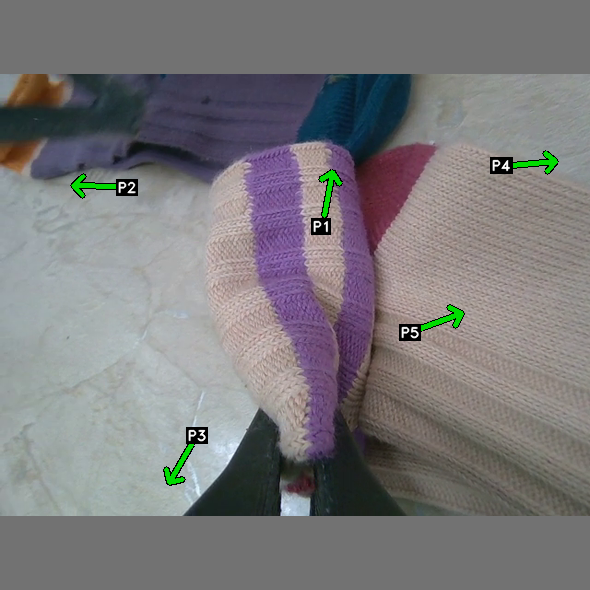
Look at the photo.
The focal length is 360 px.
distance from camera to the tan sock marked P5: 4 in
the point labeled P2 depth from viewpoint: 9 in
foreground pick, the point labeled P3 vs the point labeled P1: the point labeled P1
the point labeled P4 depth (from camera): 4 in
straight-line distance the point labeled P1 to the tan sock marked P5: 2 in
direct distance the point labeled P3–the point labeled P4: 6 in
